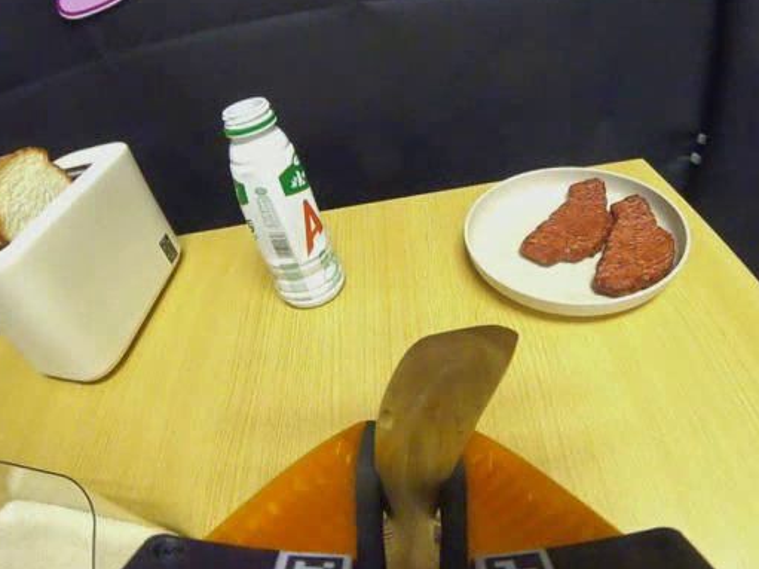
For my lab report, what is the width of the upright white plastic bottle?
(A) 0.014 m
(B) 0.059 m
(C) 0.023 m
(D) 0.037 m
B
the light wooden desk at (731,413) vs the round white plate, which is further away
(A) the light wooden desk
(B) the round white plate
B
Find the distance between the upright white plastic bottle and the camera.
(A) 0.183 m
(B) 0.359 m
B
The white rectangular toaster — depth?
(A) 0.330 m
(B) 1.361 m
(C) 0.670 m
A
